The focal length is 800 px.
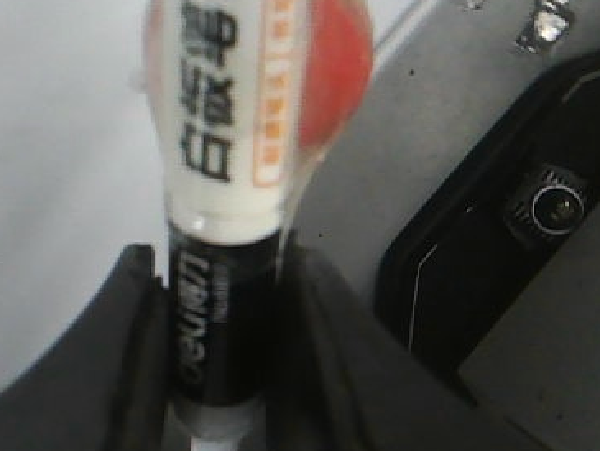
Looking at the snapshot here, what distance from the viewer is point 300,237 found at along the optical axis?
1037 millimetres

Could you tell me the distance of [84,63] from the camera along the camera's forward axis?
0.222 meters

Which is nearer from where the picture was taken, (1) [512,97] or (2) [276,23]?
(2) [276,23]

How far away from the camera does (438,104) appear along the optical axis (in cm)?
102.0

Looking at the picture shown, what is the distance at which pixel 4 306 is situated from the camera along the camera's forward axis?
0.268 m

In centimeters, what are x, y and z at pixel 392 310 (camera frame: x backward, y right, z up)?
(-98.7, 10.7, -9.8)

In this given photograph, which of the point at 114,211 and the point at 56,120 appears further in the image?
the point at 114,211

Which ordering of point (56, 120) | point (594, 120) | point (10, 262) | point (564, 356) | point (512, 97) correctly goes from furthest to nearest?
1. point (512, 97)
2. point (594, 120)
3. point (564, 356)
4. point (10, 262)
5. point (56, 120)

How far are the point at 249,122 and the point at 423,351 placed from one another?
863mm

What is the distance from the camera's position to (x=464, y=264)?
3.029 ft

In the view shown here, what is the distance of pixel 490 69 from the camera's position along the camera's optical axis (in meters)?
1.016

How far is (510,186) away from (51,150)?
2.443 ft

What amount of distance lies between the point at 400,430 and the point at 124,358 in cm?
2.9

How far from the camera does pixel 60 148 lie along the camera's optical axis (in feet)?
0.780

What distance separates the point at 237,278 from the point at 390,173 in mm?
943

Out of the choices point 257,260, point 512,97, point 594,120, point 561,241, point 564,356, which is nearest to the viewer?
point 257,260

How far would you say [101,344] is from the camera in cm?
8.5

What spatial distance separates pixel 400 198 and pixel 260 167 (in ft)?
3.142

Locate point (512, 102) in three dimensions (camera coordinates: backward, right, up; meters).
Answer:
(-1.022, 0.263, 0.153)

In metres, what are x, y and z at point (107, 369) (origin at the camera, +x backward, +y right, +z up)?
(-0.079, -0.019, -0.014)

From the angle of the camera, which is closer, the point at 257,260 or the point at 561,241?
the point at 257,260

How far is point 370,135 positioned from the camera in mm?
1021

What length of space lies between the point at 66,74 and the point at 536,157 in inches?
30.24
